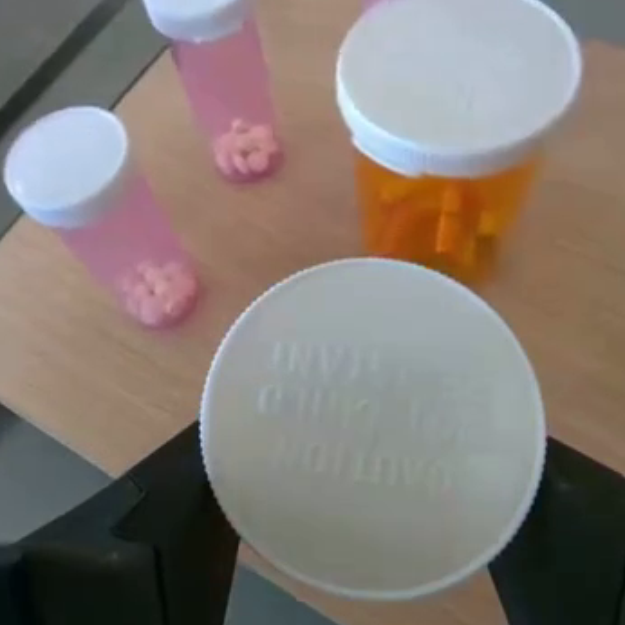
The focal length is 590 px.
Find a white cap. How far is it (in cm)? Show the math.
Location: (374, 416)
Endpoints: (201, 429), (544, 429)
Size in the image = 544 − 201 = 343 px
True size ≈ 4.5 cm
Depth = focal length × true size / size in the image = 590 × 4.5 / 343 = 7.7 cm
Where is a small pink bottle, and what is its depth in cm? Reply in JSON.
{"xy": [73, 177], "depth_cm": 11.5}
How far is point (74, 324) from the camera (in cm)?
17.2
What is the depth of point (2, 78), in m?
1.570
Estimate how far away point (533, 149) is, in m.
0.102
